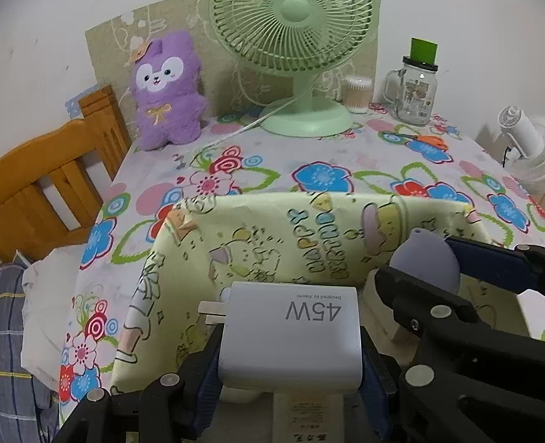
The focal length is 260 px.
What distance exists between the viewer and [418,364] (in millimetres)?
55

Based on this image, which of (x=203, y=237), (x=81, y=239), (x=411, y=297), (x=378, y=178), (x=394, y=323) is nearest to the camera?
(x=411, y=297)

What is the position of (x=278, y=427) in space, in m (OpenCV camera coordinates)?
(0.001, 0.114, 0.114)

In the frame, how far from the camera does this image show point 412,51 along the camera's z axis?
37.1 cm

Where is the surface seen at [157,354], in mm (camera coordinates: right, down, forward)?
(-56, 61, 106)

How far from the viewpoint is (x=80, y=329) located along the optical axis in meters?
0.20

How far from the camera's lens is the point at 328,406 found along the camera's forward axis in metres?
0.12

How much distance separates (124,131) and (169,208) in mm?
304

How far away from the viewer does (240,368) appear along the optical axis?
84mm

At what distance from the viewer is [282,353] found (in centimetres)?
8.8

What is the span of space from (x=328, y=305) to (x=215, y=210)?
8.6 centimetres

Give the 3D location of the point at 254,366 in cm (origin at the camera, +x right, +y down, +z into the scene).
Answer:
(-0.7, 5.2, 8.4)

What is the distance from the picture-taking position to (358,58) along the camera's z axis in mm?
481

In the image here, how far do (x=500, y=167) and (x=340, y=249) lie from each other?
45.4 centimetres

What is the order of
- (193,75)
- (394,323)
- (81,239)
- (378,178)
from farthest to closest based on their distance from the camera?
(81,239) > (193,75) > (378,178) > (394,323)

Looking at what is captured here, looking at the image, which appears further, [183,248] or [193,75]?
[193,75]

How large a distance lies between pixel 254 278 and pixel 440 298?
13.9cm

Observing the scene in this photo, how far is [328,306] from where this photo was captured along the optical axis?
10.2 centimetres

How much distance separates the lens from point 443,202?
0.14 meters

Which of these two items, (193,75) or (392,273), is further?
(193,75)

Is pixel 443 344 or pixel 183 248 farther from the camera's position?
pixel 183 248

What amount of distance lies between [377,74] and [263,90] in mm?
265

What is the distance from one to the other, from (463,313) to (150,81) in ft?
1.62
